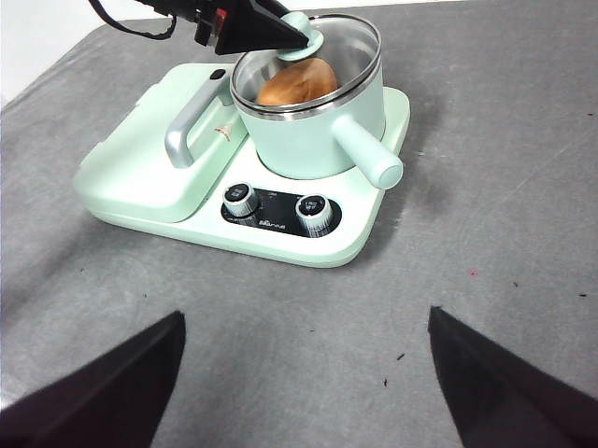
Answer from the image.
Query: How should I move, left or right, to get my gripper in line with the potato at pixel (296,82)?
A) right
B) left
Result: B
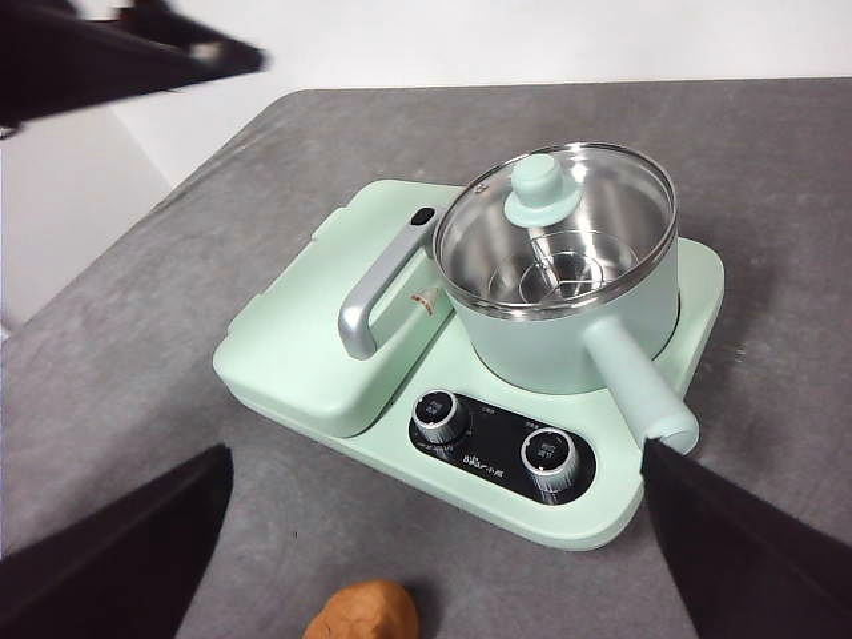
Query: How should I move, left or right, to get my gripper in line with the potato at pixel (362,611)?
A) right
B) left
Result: B
